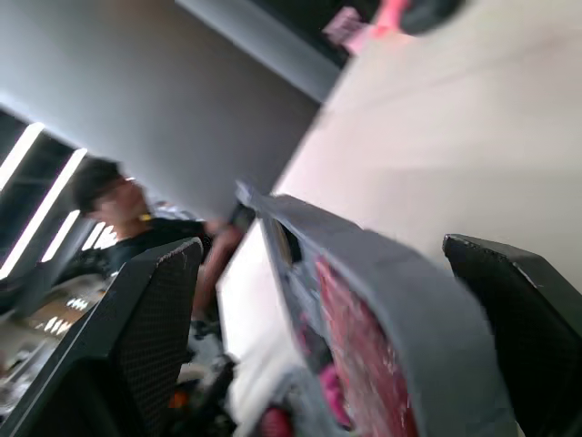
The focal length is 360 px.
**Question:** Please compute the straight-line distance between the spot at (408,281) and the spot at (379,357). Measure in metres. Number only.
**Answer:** 0.016

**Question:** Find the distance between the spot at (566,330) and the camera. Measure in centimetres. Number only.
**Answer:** 5.9

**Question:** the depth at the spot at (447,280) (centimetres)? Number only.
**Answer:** 6.7

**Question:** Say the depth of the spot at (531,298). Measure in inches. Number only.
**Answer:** 2.5

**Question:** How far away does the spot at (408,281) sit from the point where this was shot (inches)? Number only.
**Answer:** 2.6

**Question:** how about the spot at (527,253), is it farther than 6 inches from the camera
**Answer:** nope

